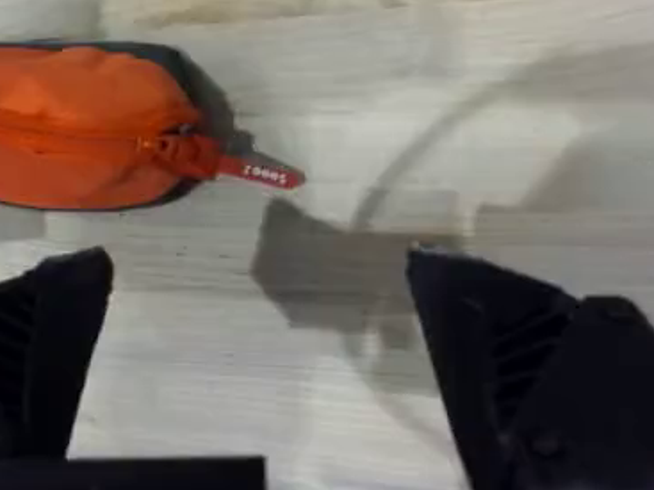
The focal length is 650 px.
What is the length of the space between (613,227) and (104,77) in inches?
8.61

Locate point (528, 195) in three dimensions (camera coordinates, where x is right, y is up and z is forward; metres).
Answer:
(0.084, 0.021, 0.287)

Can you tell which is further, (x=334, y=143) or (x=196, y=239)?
(x=196, y=239)

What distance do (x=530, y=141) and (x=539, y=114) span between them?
0.038 feet

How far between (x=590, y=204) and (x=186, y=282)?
7.52 inches

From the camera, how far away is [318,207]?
0.310 m

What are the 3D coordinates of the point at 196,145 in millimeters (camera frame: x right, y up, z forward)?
(-57, 44, 280)

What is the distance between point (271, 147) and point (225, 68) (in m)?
0.045

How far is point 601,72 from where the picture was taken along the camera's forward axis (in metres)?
0.274

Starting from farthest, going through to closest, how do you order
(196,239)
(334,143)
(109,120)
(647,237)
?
(196,239) > (334,143) > (647,237) > (109,120)

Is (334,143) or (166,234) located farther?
(166,234)

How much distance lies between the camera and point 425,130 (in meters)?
0.294

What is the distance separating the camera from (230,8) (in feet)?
1.011

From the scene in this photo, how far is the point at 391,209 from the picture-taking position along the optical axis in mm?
302

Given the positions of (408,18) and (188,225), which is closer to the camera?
(408,18)

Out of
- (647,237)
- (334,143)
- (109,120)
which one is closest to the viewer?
(109,120)

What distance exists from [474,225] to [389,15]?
0.100 meters

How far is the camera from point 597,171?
0.279 m

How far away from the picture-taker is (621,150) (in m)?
0.276

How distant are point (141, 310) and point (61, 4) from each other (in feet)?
0.557

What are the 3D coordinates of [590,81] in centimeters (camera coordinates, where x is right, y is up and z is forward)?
(10.6, 6.7, 27.5)

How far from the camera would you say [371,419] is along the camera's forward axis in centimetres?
31.6

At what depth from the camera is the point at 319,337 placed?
1.042ft
